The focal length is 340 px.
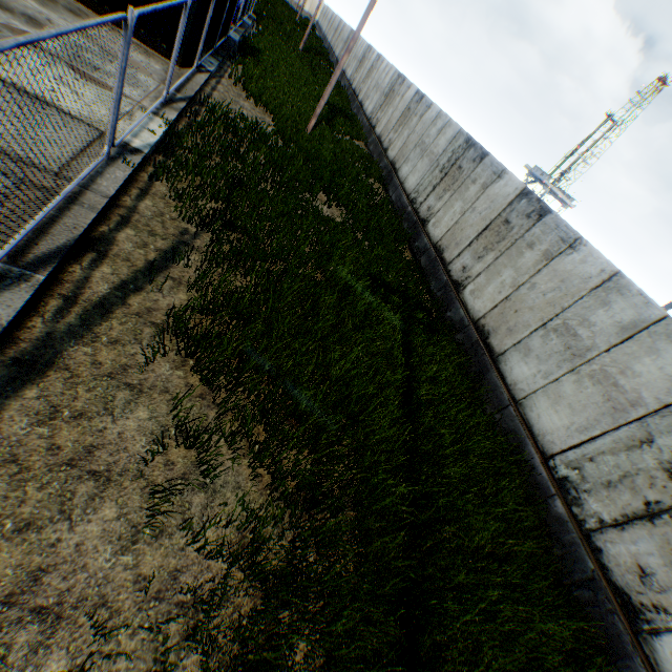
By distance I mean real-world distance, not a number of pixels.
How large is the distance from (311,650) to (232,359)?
11.0 feet

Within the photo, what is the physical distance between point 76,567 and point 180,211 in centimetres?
537

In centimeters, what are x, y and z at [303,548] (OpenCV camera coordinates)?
(-34, 229, 362)

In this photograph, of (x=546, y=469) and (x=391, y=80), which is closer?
(x=546, y=469)

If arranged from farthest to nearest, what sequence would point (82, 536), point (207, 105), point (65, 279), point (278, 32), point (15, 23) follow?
1. point (278, 32)
2. point (207, 105)
3. point (15, 23)
4. point (65, 279)
5. point (82, 536)

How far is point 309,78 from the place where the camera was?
71.2 ft

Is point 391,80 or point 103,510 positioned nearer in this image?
point 103,510

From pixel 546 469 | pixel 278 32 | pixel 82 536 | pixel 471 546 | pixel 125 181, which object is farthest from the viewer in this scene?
pixel 278 32

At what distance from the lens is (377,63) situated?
75.8 feet

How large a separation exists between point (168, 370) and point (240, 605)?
2642 millimetres

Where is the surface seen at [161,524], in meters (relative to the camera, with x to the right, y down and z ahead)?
(-1.66, 1.79, 3.20)

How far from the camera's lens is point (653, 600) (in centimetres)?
462

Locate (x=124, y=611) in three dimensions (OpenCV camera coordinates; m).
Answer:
(-1.70, 2.22, 2.71)

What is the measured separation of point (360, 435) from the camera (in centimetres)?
501

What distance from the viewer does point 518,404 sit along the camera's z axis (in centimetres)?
710

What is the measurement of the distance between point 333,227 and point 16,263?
22.4 ft

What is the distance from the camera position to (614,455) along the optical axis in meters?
5.47

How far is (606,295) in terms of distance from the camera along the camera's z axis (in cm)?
634

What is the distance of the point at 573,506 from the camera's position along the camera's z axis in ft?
18.8

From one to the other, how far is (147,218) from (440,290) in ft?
25.8

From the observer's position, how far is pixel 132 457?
3.41 metres

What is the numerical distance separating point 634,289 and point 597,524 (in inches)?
160

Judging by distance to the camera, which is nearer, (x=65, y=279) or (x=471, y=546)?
(x=65, y=279)
